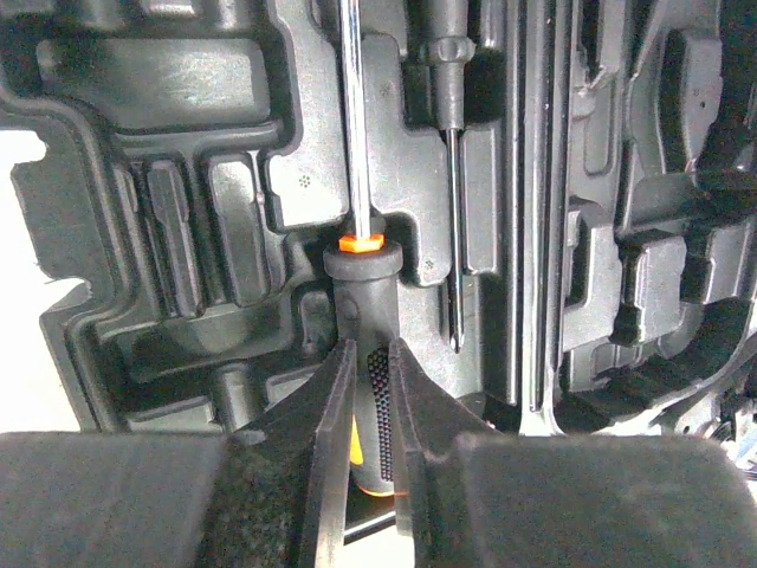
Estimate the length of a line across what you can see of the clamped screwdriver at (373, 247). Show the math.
True size ≈ 2.0 cm
Endpoints: (330, 247), (400, 247)
Apparent size = 400 − 330 = 70 px
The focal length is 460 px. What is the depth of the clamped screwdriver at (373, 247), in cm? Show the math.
Distance = focal length × true size / apparent size = 460 × 2.0 / 70 = 13.1 cm
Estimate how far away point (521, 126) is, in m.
0.148
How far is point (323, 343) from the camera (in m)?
0.143
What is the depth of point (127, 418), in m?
0.124
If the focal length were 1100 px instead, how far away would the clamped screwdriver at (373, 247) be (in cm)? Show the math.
Distance = focal length × true size / apparent size = 1100 × 2.0 / 70 = 31.4 cm
